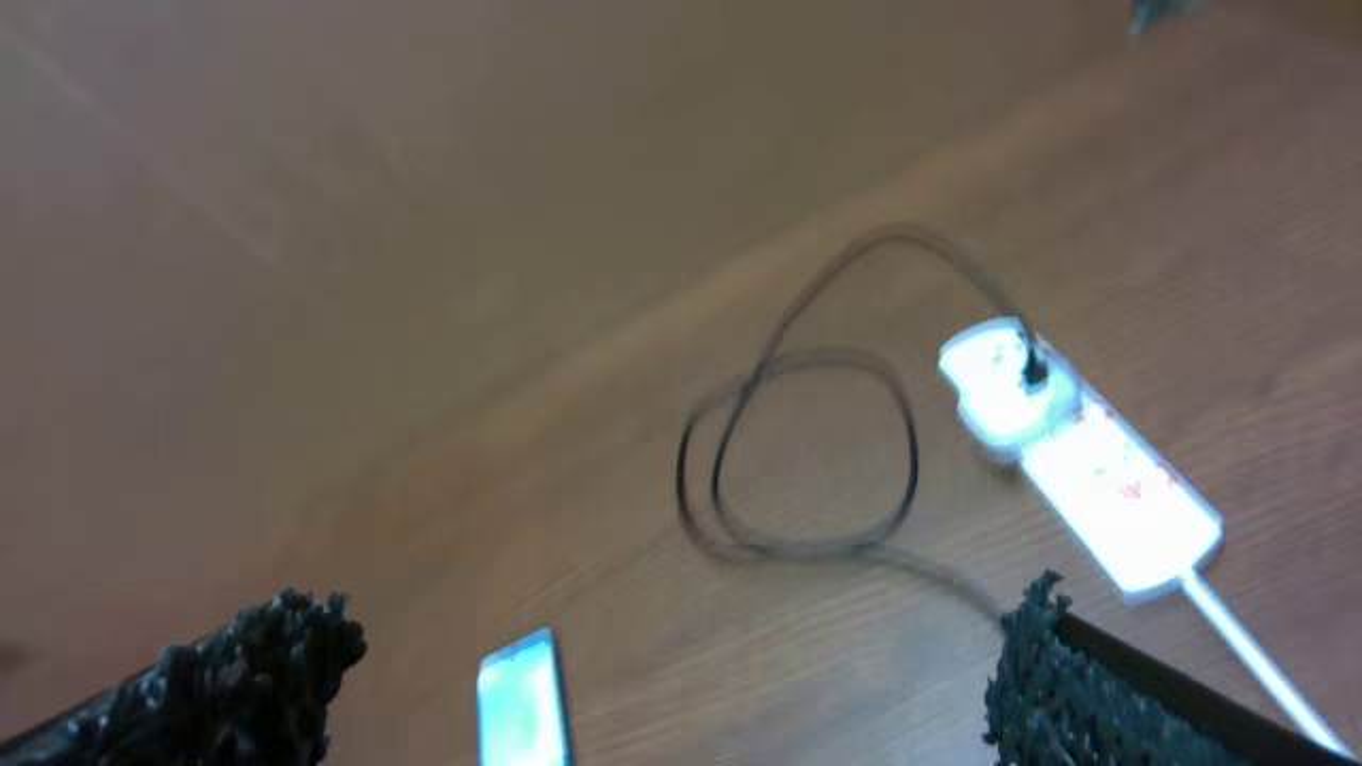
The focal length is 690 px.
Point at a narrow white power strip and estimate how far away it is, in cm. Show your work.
Position in the image: (1141, 520)
Edges: (1116, 581), (1202, 499)
Apparent span = √((1202 − 1116)² + (581 − 499)²) = 119 px
Real span ≈ 6.7 cm
Distance = focal length × real span / apparent span = 690 × 6.7 / 119 = 38.8 cm
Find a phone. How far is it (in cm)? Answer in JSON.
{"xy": [522, 711], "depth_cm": 53.2}
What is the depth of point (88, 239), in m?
0.59
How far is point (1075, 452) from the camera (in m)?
0.43
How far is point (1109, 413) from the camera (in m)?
0.46
